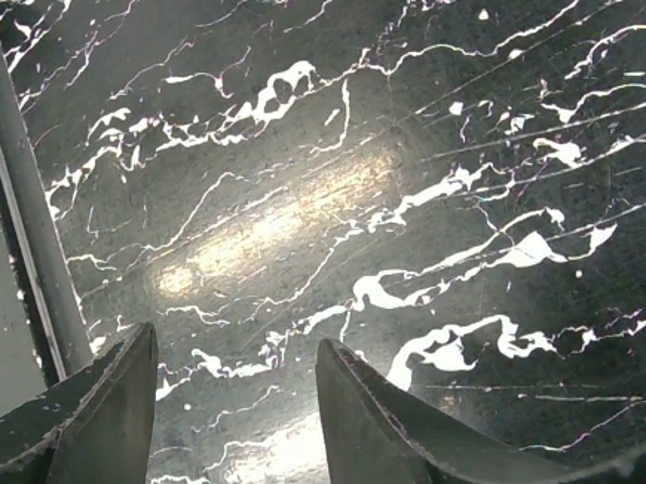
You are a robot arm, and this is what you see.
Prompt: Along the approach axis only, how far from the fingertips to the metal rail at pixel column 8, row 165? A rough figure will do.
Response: Along the gripper's pointing direction, the metal rail at pixel column 8, row 165 lies ahead of the fingertips by 26 cm.

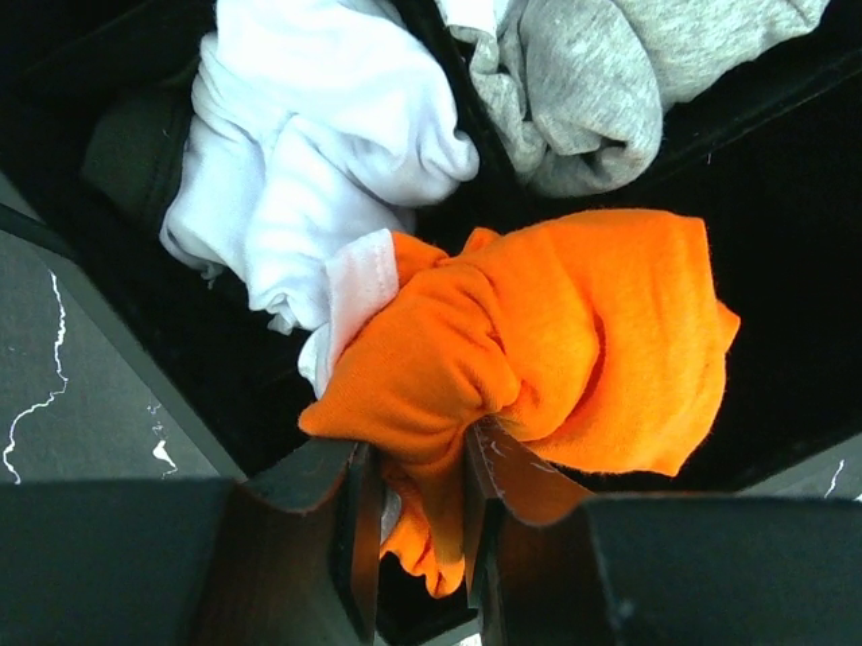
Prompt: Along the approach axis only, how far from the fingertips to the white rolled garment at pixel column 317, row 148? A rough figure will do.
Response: Along the gripper's pointing direction, the white rolled garment at pixel column 317, row 148 lies ahead of the fingertips by 3 cm.

